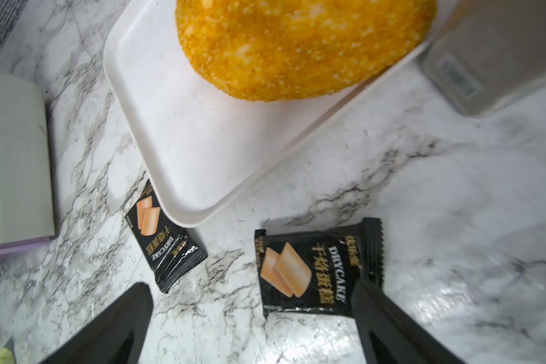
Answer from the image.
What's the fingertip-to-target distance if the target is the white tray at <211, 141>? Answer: 12.2 cm
